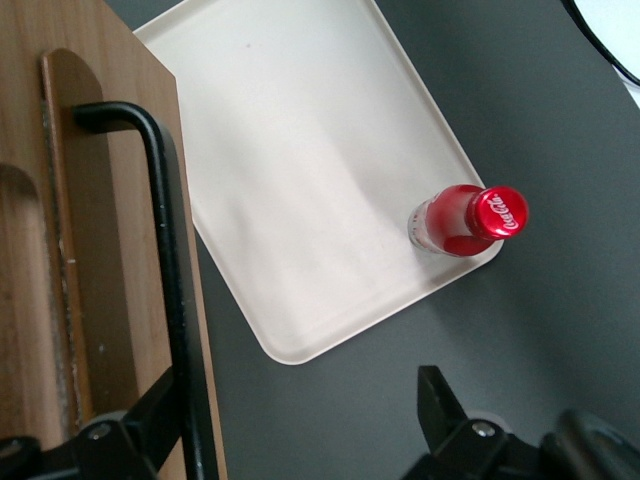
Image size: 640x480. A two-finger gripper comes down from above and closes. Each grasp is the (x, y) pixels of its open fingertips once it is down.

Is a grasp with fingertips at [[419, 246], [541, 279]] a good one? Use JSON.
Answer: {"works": false, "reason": "slips"}

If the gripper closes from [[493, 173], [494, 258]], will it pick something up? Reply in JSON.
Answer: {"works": true}

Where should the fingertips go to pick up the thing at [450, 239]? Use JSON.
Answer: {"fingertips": [[462, 175], [478, 258]]}

